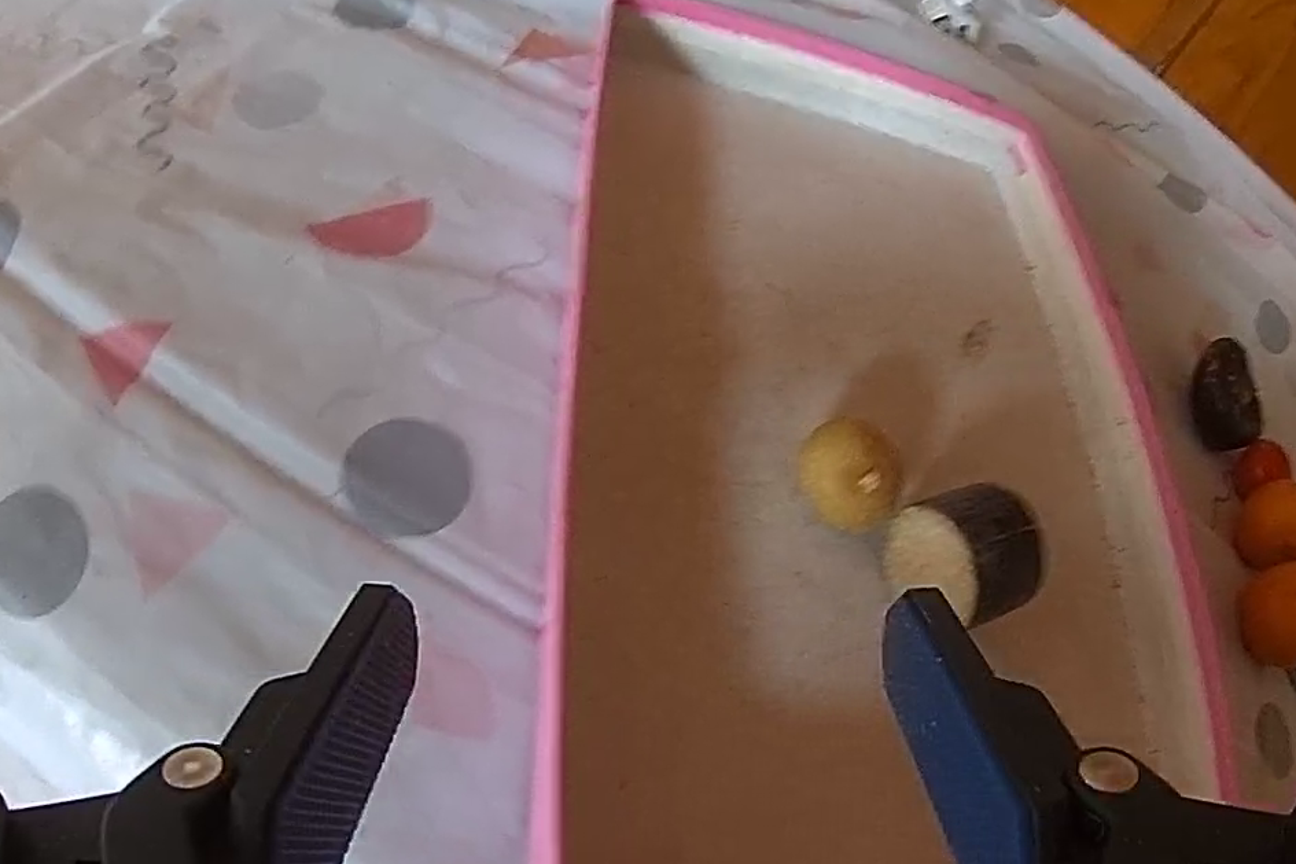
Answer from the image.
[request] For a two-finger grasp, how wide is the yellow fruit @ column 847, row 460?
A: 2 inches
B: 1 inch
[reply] B
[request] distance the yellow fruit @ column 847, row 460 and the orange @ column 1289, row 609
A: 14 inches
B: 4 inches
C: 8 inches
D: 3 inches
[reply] C
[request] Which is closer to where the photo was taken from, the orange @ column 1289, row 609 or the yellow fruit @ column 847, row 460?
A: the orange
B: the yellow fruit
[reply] B
